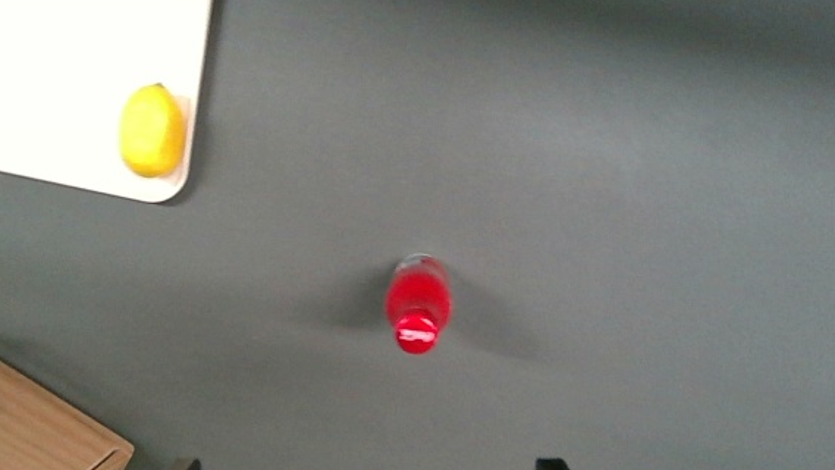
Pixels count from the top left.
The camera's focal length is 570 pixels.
the yellow lemon length (cm): 7.9
the yellow lemon - width (cm): 5.4
measured depth of the yellow lemon (cm): 49.4
